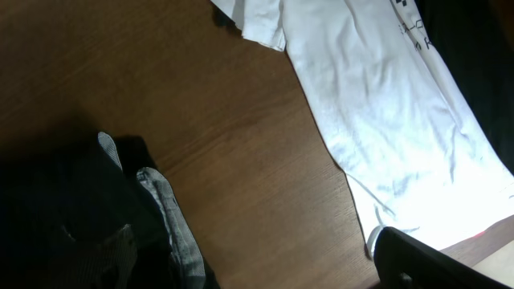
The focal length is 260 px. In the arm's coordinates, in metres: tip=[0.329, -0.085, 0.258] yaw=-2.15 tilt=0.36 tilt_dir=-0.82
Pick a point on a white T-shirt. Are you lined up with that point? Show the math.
White T-shirt: pixel (369, 95)
Going straight down, the gripper lands at: (238, 154)
Gap right in the picture ≈ 0.181 m
Gap up in the picture ≈ 0.081 m
Picture right, in the arm's axes = (cos(yaw), sin(yaw)) = (cos(-2.15), sin(-2.15)) = (-0.547, -0.837)
Picture up, in the arm's axes = (-sin(yaw), cos(yaw)) = (0.837, -0.547)
Move = gap right × picture right + gap up × picture up = 0.181 × (-0.547, -0.837) + 0.081 × (0.837, -0.547) = (-0.031, -0.196) m
Target = tip + move = (0.329, -0.085) + (-0.031, -0.196) = (0.298, -0.281) m
Length of the move = √((-0.031)² + (-0.196)²) = 0.198 m
Lined up (within 0.02 m)? 0.198 ≥ 0.02, so no
